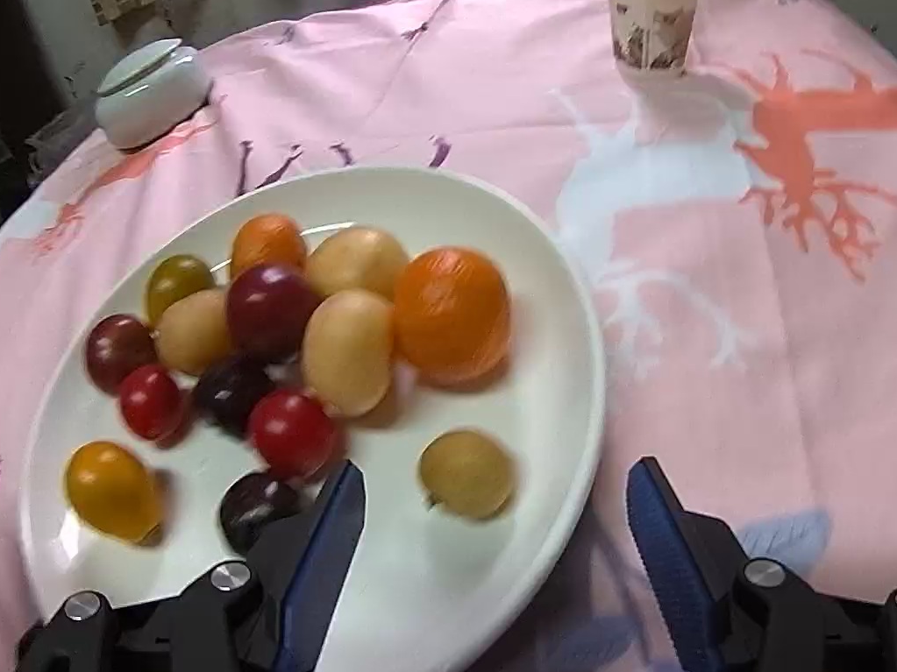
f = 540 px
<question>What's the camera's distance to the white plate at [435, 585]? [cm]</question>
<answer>14.9</answer>
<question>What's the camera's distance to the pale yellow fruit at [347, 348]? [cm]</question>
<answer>16.8</answer>
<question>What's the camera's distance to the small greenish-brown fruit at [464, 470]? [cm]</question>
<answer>15.2</answer>
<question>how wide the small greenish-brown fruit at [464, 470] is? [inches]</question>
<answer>1.2</answer>
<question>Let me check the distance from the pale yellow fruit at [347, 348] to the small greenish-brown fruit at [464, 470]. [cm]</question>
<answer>5.4</answer>
